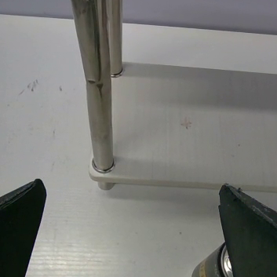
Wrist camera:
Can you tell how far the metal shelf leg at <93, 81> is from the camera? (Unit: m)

I'd estimate 0.248 m.

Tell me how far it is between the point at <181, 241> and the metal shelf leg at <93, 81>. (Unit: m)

Around 0.270 m, point to point.

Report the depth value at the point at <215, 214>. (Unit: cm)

Looks like 43.9 cm.

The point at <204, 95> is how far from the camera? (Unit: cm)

About 46.3 cm.

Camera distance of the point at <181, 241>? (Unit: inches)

Depth: 16.4 in.

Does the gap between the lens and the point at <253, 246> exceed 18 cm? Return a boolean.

false

